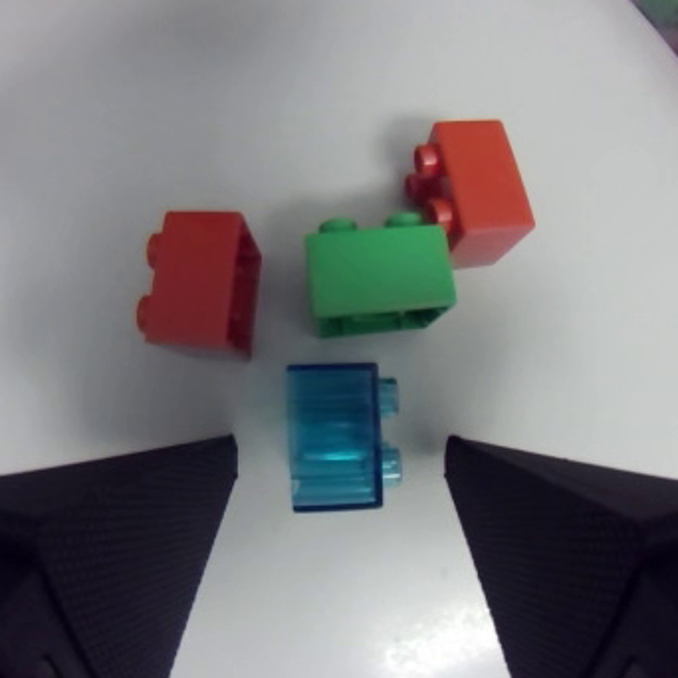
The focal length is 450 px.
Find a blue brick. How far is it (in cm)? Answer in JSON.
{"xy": [334, 437], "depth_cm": 9.3}
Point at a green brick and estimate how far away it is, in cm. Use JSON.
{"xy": [379, 280], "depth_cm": 9.6}
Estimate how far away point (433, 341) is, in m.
0.126
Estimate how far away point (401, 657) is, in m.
0.111
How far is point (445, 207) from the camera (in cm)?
10.3
